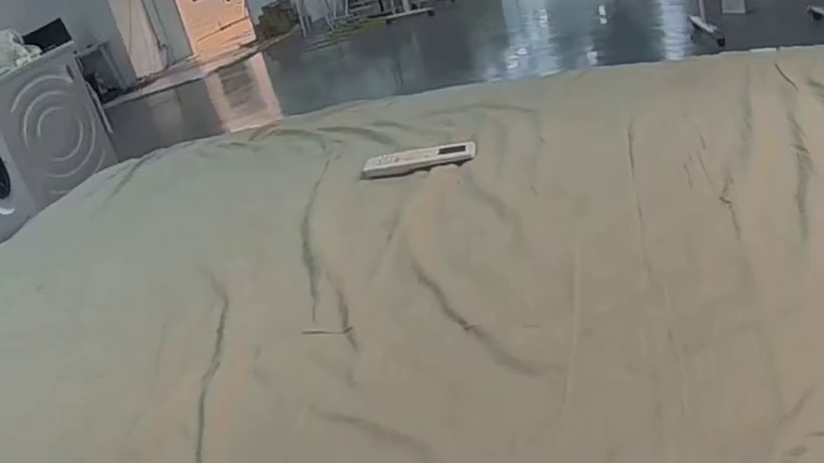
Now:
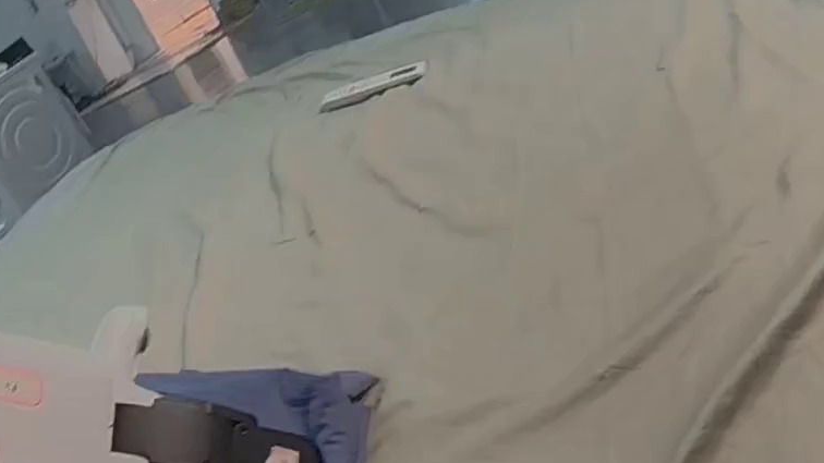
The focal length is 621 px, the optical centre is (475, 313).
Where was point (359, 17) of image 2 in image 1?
[396, 56]
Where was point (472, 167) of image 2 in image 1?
[524, 286]
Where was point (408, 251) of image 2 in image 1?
[452, 377]
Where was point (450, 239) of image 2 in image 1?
[499, 371]
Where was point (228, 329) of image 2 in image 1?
[251, 427]
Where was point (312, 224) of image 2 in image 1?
[348, 319]
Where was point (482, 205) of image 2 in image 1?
[534, 336]
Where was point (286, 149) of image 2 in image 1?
[322, 216]
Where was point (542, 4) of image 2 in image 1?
[602, 96]
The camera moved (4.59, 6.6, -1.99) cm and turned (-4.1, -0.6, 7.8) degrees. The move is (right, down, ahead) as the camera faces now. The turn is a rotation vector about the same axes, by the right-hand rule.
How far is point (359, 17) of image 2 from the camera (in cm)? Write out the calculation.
Match in image 1: (396, 56)
Lens distortion: too large to triangulate
Depth by eye ≈ 404.8 cm
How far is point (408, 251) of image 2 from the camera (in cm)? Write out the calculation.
Match in image 1: (452, 377)
Lens distortion: small
With the camera's turn undone = (452, 377) rotated by (4.1, 0.6, -7.8) degrees = (464, 335)
Disparity in y = 335 - 251 = 84 px
Pixels from centre = 335 - 313 = 22 px
Depth = (focal length * move down - pixels from centre * move ahead) / disparity = (621 * 6.6 - 22 * (-1.99)) / 84 = (4098.6 - (-43.78)) / 84 = 4142.38 / 84 = 49.3 cm
